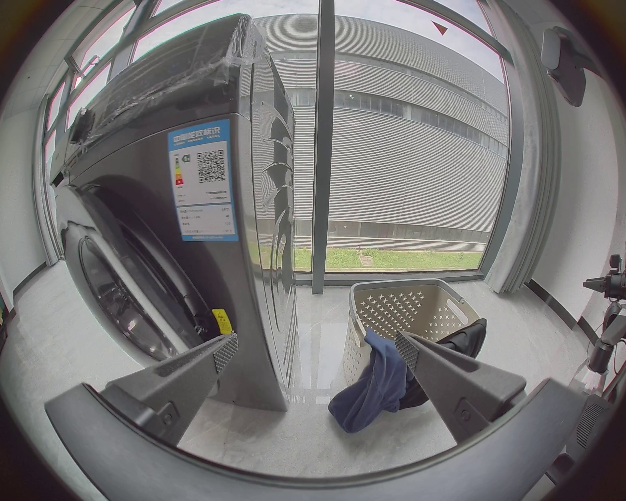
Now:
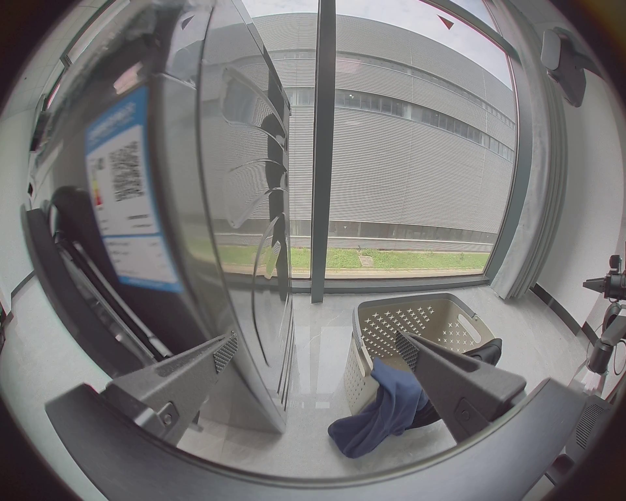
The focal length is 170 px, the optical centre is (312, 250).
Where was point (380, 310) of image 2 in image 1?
[374, 293]
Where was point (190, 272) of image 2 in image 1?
[245, 228]
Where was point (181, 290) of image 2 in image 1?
[237, 240]
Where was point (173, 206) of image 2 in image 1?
[241, 188]
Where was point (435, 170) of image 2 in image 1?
[428, 170]
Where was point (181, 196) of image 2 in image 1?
[245, 183]
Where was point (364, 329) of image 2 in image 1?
[360, 311]
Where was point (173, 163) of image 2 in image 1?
[243, 164]
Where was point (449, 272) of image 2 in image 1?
[443, 267]
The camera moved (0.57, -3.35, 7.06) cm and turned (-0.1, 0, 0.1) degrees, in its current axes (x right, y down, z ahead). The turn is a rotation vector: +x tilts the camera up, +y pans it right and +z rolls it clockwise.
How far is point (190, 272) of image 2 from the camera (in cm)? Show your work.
Same point in image 1: (245, 228)
Lens distortion: too large to triangulate
Estimated depth ≈ 8.3 cm
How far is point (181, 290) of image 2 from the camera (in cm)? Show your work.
Same point in image 1: (237, 240)
Lens distortion: too large to triangulate
Estimated depth ≈ 8.4 cm
